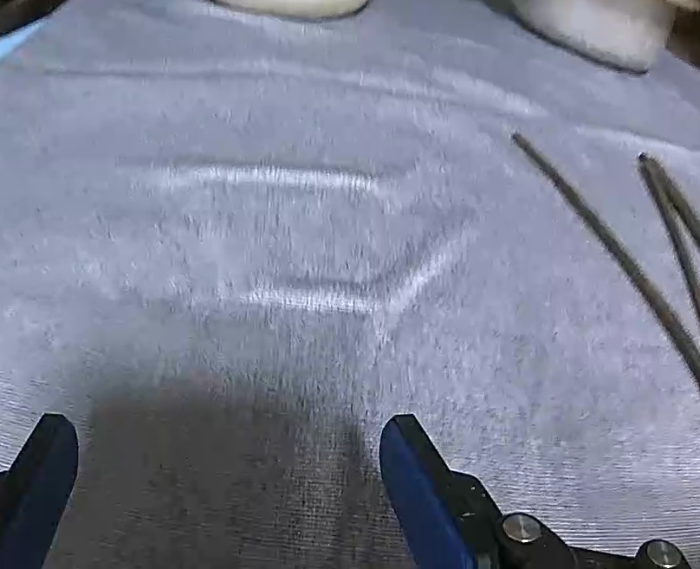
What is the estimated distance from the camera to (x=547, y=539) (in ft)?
0.248

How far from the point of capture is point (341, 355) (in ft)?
0.569

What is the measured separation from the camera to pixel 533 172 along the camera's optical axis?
0.271 m

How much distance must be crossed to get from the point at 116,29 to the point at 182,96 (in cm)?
12.9

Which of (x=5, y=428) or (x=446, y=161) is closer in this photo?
(x=5, y=428)

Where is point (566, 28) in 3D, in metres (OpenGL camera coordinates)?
(0.213, 0.230, -0.426)

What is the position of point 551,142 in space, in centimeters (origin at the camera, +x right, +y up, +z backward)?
(12.6, 8.4, -30.0)

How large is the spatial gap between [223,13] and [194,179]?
225 millimetres

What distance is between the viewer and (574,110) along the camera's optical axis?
1.125ft

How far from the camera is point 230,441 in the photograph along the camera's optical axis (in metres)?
0.146

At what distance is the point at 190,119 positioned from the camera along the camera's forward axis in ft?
0.834

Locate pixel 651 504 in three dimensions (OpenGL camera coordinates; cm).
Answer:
(11.0, -7.3, -15.3)

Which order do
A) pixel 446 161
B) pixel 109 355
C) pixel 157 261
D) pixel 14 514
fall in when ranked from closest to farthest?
pixel 14 514 → pixel 109 355 → pixel 157 261 → pixel 446 161

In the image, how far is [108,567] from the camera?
0.113 meters

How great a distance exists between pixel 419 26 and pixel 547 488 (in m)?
0.371

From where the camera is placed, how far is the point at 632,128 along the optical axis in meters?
0.347

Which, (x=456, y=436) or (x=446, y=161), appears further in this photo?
(x=446, y=161)

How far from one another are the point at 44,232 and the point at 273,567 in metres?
0.154

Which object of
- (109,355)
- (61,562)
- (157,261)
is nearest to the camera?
(61,562)

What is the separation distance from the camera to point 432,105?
11.92 inches

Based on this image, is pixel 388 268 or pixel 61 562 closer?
pixel 61 562

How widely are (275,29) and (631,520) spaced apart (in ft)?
1.197

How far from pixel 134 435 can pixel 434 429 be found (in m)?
0.091
